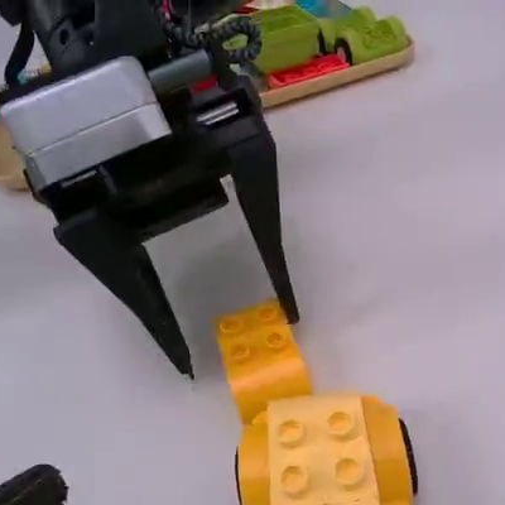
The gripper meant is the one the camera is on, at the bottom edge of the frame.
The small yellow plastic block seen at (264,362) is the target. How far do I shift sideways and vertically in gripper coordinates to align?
The gripper should go 15 mm to the left and 37 mm down.
